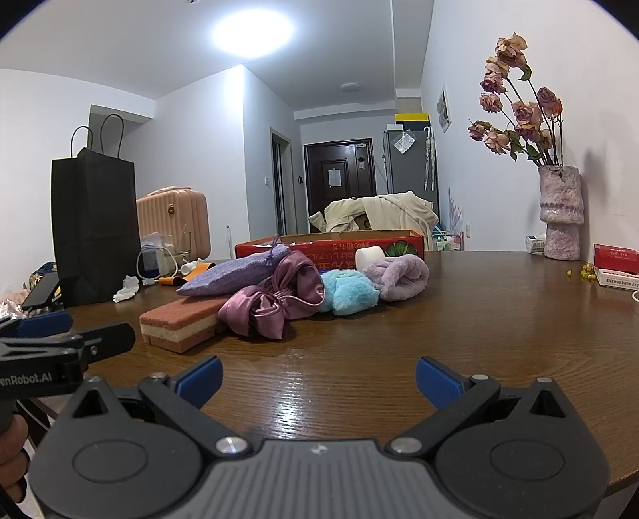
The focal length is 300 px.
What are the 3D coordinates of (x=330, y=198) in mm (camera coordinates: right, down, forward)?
(152, -1548, 4955)

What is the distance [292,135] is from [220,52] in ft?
7.264

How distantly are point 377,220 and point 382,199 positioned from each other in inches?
4.30

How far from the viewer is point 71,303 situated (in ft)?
1.524

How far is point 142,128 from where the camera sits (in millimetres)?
2980

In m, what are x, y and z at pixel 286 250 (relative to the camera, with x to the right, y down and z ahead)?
(-0.039, -0.042, 0.330)

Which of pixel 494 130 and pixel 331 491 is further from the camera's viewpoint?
pixel 494 130

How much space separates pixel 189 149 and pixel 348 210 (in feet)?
8.495

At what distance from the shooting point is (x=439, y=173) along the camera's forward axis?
2739 millimetres

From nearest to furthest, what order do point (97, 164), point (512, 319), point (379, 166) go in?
point (512, 319)
point (97, 164)
point (379, 166)

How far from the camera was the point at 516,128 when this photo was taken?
20.85 inches

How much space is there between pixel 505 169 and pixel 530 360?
4.131ft

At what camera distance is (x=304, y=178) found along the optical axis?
4891 mm

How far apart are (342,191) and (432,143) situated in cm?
227.1

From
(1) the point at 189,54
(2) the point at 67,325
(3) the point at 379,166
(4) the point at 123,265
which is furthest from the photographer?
(3) the point at 379,166

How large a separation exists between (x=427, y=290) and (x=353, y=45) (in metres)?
3.256

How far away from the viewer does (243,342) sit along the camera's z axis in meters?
0.277

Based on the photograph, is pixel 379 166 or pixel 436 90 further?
pixel 379 166

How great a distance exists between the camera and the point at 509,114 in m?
0.882

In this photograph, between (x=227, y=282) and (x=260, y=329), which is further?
(x=227, y=282)

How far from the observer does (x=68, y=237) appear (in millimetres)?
438

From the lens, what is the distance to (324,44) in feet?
7.721

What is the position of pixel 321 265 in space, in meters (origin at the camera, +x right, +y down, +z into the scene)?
(-0.001, -0.038, 0.496)
